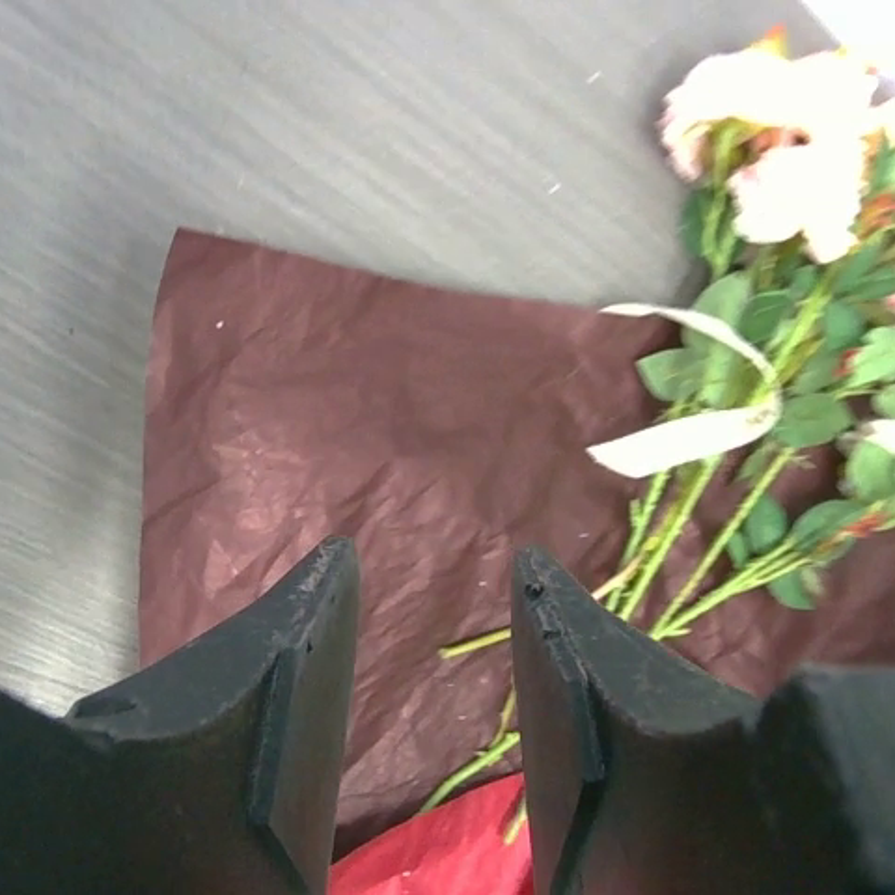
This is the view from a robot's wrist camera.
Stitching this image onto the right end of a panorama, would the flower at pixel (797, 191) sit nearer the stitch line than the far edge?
no

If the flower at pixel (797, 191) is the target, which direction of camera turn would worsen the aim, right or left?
left

